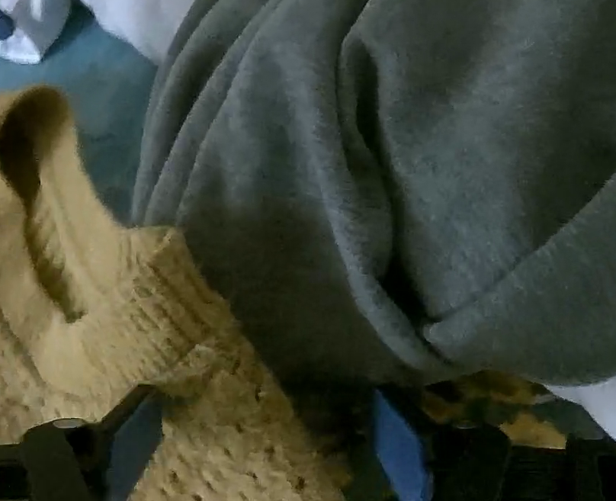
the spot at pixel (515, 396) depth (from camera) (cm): 18
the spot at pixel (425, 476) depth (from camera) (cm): 9
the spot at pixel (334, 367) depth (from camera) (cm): 16
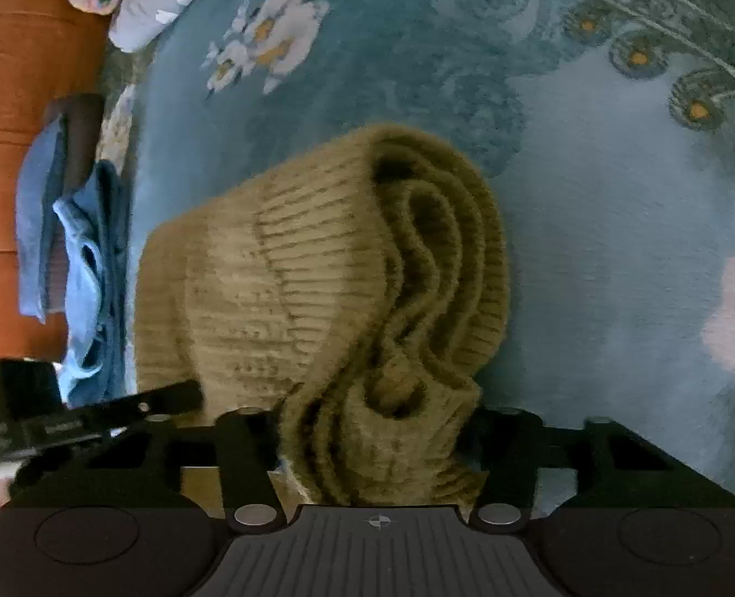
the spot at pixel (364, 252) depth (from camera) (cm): 10
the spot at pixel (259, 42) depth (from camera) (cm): 27
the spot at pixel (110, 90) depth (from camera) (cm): 65
